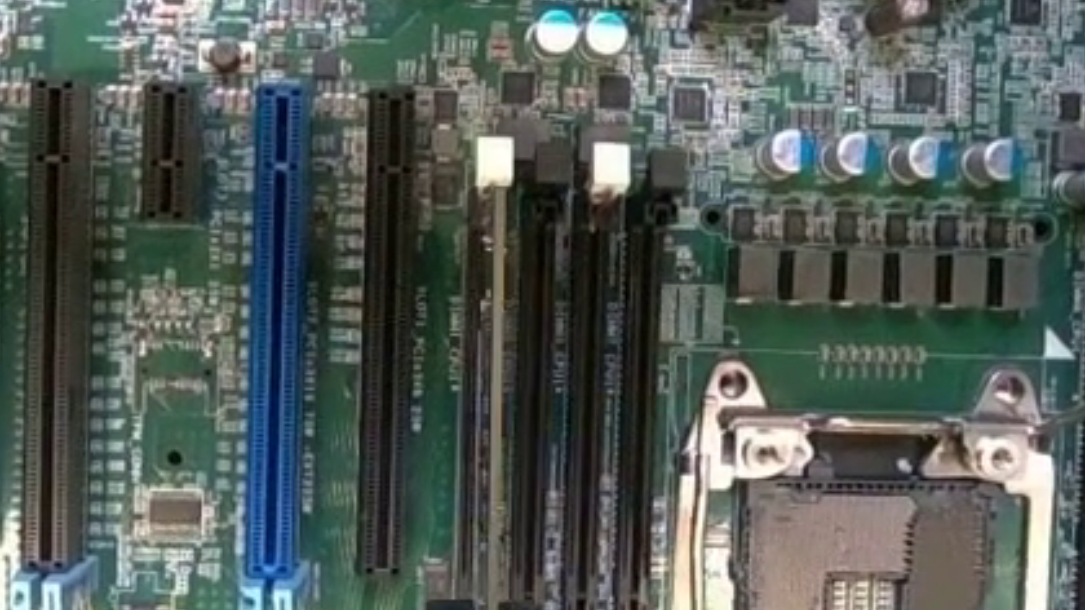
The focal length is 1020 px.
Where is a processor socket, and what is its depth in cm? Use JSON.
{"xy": [864, 595], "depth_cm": 19.9}
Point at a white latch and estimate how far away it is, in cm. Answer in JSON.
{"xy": [492, 164], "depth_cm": 17.6}
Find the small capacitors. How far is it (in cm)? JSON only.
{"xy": [556, 32], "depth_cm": 18.7}
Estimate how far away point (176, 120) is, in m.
0.183
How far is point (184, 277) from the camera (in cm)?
19.4
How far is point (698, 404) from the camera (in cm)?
19.8
